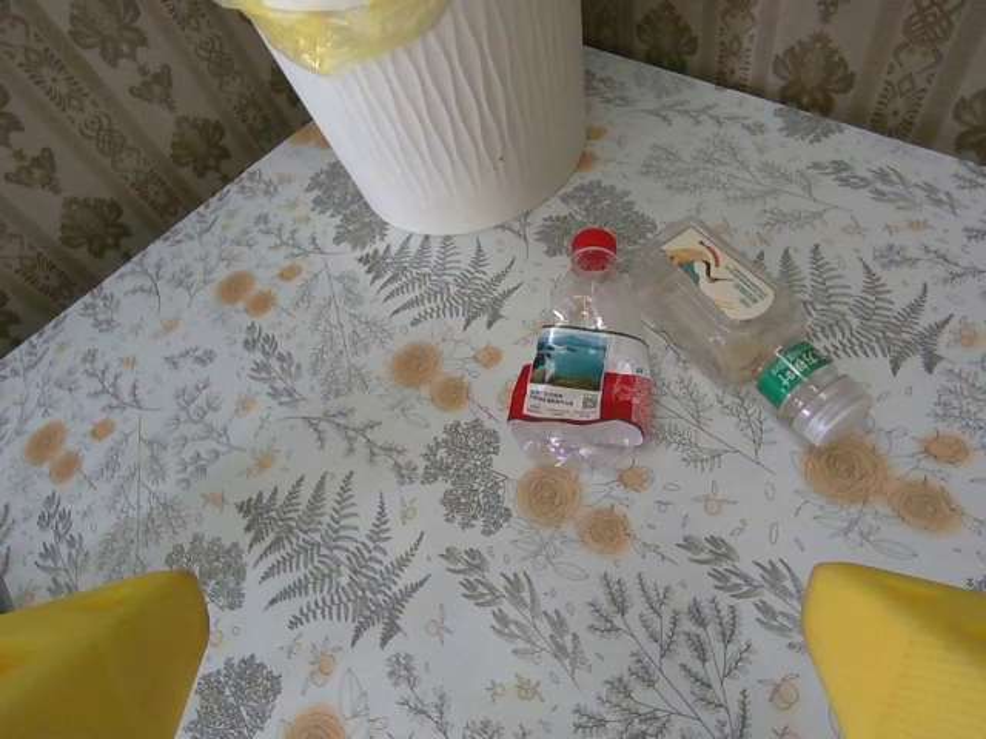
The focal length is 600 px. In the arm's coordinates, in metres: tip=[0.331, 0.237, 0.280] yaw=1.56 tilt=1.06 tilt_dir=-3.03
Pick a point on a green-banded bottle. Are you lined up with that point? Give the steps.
Green-banded bottle: at (740, 316)
Where the gripper would land if lowered vertically: (615, 726)
Offset right in the image ≈ 0.102 m
Offset up in the image ≈ 0.199 m
Image right, in the arm's axes = (cos(yaw), sin(yaw)) = (cos(1.56), sin(1.56)) = (0.011, 1.000)
Image up, in the arm's axes = (-sin(yaw), cos(yaw)) = (-1.000, 0.011)
Move = offset right * image right + offset up * image up = 0.102 * (0.011, 1.000) + 0.199 * (-1.000, 0.011) = (-0.198, 0.104) m
New position = tip + move = (0.331, 0.237) + (-0.198, 0.104) = (0.133, 0.341) m
Length of the move = sqrt((-0.198)^2 + 0.104^2) = 0.224 m
Lined up (within 0.02 m)? 0.224 >= 0.02, so no
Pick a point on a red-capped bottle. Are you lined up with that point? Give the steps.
Red-capped bottle: at (583, 377)
Where the gripper would land if lowered vertically: (615, 726)
Offset right in the image ≈ 0.007 m (as if seen from straight overhead; perspective puts the point's pixel left of the landing spot)
Offset up in the image ≈ 0.187 m
Image right, in the arm's axes = (cos(yaw), sin(yaw)) = (cos(1.56), sin(1.56)) = (0.011, 1.000)
Image up, in the arm's axes = (-sin(yaw), cos(yaw)) = (-1.000, 0.011)
Move = offset right * image right + offset up * image up = 0.007 * (0.011, 1.000) + 0.187 * (-1.000, 0.011) = (-0.187, 0.009) m
New position = tip + move = (0.331, 0.237) + (-0.187, 0.009) = (0.144, 0.246) m
Length of the move = sqrt((-0.187)^2 + 0.009^2) = 0.187 m
Lined up (within 0.02 m)? 0.187 >= 0.02, so no
